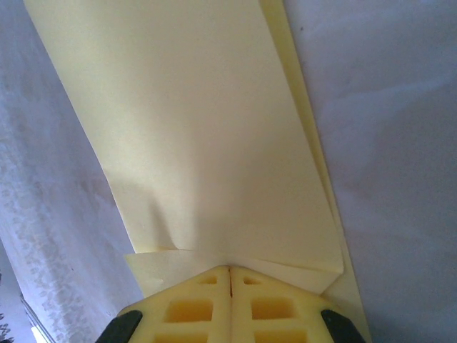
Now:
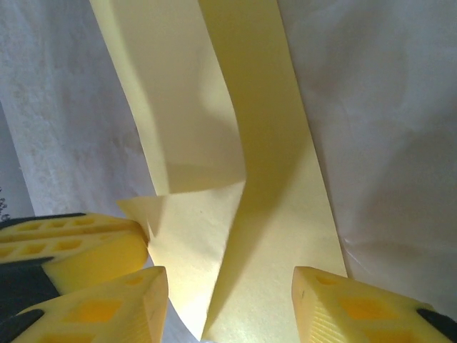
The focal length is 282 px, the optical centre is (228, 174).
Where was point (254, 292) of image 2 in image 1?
out of view
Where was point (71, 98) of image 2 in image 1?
[27, 126]
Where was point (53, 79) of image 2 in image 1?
[5, 101]
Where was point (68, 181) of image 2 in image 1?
[33, 212]
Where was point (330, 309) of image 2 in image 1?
on the gripper
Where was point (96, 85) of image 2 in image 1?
[56, 119]
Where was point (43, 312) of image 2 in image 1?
on the gripper
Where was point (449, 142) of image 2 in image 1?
out of view
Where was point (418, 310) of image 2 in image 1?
on the gripper
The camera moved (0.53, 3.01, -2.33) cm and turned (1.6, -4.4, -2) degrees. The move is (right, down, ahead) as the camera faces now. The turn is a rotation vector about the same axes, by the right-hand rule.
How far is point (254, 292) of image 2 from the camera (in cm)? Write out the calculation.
Same point in image 1: out of view, so can't triangulate
Depth by eye ~ 12.4 cm
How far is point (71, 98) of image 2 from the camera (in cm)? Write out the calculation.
Same point in image 1: (27, 126)
Lens distortion: small
With the camera's turn undone = (27, 126) rotated by (-1.6, 4.4, 2) degrees = (60, 130)
Disparity in y = 130 - 98 = 32 px
Pixels from centre = 130 - 174 = -44 px
Depth = (focal length * move down - pixels from centre * move ahead) / disparity = (282 * 3.01 - (-44) * (-2.33)) / 32 = (848.82 - 102.52) / 32 = 746.3 / 32 = 23.3 cm
